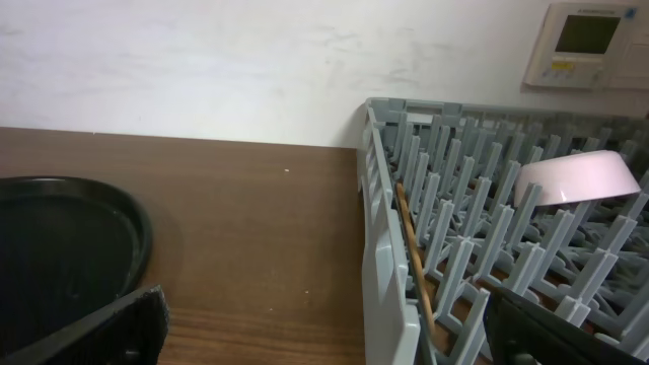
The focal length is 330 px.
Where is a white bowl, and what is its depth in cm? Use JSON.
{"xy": [582, 176], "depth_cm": 33.2}
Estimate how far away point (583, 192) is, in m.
0.329
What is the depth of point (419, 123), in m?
0.570
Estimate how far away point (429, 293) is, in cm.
30.9
